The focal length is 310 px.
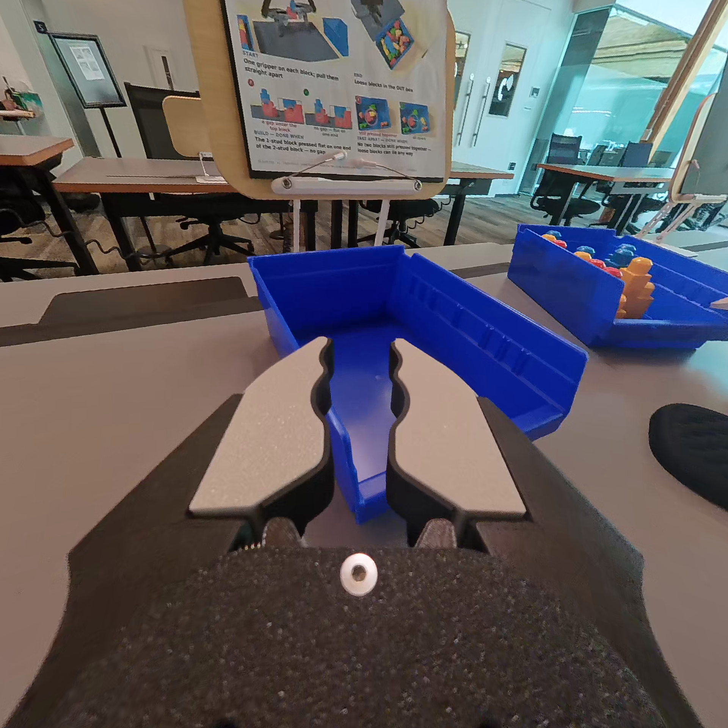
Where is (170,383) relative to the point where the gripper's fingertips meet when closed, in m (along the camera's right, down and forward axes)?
(-0.204, 0.030, 0.180)

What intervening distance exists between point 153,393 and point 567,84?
7199mm

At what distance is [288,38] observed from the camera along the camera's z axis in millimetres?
344

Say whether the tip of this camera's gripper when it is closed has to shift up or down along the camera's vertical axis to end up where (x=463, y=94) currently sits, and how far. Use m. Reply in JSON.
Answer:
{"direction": "up", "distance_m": 3.958}

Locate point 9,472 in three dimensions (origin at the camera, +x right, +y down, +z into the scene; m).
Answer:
(-0.273, 0.083, 0.235)

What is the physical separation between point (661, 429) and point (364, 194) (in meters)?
0.440

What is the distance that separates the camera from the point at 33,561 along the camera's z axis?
0.631 feet

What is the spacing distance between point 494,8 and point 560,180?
3.092m

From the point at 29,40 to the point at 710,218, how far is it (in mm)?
8069

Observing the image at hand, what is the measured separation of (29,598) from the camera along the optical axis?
0.178 metres

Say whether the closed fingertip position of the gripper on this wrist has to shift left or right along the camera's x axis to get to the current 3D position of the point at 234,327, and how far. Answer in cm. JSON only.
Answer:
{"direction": "left", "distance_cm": 17.6}

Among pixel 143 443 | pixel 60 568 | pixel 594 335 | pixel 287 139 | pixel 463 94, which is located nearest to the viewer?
pixel 60 568

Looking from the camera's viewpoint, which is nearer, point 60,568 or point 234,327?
point 60,568

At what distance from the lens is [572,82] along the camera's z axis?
4761 mm

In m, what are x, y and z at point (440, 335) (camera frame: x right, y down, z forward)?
(0.097, -0.036, 0.385)

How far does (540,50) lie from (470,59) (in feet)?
4.245

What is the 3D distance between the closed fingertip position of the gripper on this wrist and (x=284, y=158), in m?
0.351

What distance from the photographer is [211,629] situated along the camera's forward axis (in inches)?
1.69

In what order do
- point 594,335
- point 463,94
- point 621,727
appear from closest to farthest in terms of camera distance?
point 621,727, point 594,335, point 463,94

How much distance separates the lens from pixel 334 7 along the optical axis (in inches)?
13.92

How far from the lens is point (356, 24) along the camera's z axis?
1.205ft

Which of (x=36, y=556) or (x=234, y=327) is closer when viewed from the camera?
(x=36, y=556)

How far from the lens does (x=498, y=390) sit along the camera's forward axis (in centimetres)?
31.9

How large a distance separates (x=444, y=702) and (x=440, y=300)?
0.370m

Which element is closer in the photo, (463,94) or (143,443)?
(143,443)

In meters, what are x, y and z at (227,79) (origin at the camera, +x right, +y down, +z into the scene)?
(-0.149, -0.312, 0.335)

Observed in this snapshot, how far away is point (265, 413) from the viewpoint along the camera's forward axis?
0.085m
